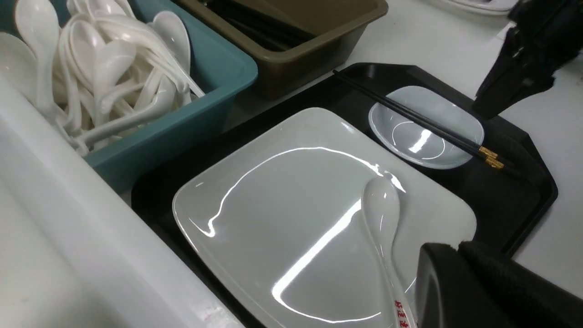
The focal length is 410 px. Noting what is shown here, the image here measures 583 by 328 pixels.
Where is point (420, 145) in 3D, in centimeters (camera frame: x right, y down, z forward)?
(15.7, -3.0, 51.0)

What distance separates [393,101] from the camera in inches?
20.64

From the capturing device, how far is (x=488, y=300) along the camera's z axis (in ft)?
0.286

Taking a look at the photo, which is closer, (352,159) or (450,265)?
(450,265)

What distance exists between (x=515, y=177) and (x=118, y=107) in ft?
1.521

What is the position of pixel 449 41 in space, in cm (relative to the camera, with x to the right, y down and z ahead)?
(27.3, -22.4, 72.2)

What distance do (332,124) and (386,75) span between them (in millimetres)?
149

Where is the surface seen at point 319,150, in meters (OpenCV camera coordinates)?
(0.031, -0.023, 0.489)

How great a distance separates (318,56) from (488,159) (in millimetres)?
244

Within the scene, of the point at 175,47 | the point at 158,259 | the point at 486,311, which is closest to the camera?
the point at 486,311

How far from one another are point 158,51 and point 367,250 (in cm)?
30.5

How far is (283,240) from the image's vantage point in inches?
16.09

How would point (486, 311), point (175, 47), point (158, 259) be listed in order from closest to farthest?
point (486, 311) → point (158, 259) → point (175, 47)

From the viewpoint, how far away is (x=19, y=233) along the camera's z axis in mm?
381

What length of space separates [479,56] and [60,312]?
2.279ft

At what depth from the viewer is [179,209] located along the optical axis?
401 millimetres

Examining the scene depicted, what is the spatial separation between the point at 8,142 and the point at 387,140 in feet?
1.241

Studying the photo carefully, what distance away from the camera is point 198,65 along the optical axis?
1.625 feet

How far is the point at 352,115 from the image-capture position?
554 millimetres

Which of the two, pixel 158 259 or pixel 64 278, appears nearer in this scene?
pixel 158 259

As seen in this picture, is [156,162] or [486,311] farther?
[156,162]

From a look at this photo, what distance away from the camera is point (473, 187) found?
1.612ft

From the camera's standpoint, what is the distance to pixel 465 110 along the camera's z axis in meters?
0.539
